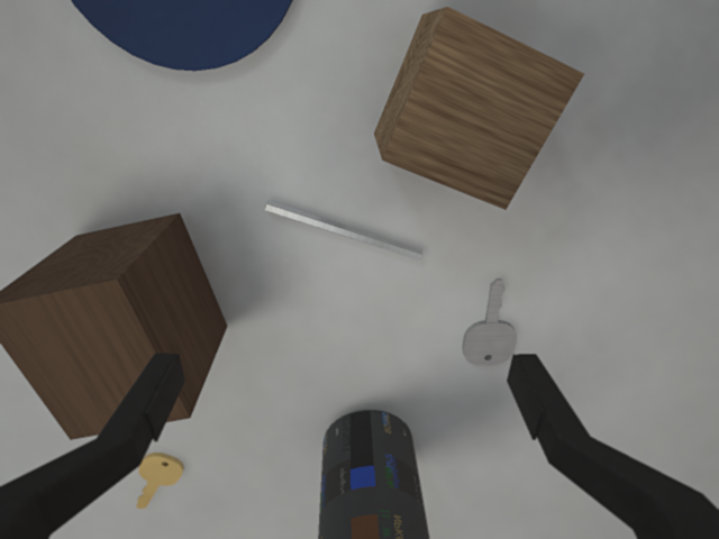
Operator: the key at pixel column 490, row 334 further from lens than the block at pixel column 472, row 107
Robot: Yes
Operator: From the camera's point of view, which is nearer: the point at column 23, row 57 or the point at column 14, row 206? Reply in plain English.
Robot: The nearer to the camera, of the point at column 23, row 57 and the point at column 14, row 206, is the point at column 23, row 57.
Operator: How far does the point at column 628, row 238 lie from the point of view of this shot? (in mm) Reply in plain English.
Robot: In camera coordinates, the point at column 628, row 238 has a depth of 213 mm.
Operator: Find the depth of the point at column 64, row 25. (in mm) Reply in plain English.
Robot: In camera coordinates, the point at column 64, row 25 has a depth of 165 mm.
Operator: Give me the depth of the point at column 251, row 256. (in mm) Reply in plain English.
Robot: The point at column 251, row 256 lies at roughly 211 mm from the camera.
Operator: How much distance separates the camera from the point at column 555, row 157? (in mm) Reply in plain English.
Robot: From the lens, the point at column 555, row 157 is about 194 mm away.
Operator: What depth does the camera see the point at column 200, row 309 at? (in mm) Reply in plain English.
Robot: The distance from the camera to the point at column 200, row 309 is 201 mm.
